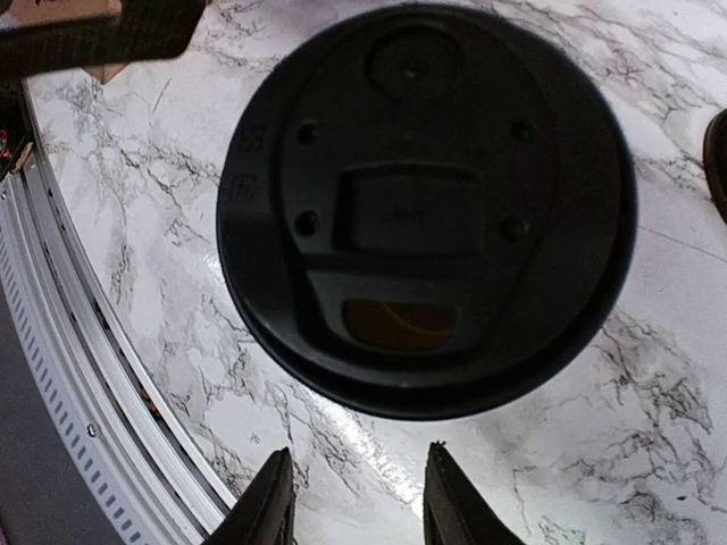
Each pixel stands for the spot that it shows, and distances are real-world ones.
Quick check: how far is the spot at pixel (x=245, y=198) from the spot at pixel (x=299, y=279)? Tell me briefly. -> About 18 millimetres.
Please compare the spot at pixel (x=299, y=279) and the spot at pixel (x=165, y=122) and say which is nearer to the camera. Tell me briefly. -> Going with the spot at pixel (x=299, y=279).
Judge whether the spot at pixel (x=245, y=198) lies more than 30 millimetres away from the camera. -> yes
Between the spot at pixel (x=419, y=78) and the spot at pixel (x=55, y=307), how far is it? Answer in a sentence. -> It's about 319 millimetres.
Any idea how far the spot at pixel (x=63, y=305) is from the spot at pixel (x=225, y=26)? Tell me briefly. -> Close to 245 millimetres.
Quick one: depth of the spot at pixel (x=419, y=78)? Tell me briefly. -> 64 millimetres.
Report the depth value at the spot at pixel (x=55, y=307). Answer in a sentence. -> It's 250 millimetres away.
